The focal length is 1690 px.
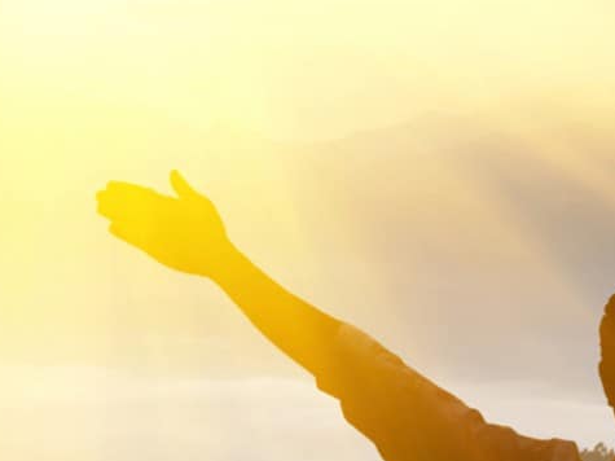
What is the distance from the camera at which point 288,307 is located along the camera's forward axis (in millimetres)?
3248

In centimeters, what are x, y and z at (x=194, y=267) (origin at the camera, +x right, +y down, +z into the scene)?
(-22, 7, 337)

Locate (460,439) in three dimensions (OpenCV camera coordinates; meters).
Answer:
(0.28, 0.38, 3.07)

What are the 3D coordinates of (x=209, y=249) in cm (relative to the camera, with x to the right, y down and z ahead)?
(-19, 4, 336)

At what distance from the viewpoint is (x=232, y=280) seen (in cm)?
329

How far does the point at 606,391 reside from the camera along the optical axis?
3266 millimetres

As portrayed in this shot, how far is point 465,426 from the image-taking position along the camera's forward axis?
3079 millimetres

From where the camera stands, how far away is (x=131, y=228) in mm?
3439

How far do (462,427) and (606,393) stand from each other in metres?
0.36

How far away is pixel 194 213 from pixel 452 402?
675 millimetres

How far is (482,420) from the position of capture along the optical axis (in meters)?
3.11

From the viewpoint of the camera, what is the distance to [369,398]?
314cm

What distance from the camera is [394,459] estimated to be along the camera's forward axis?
317 centimetres

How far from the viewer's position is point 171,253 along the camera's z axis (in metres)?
3.42
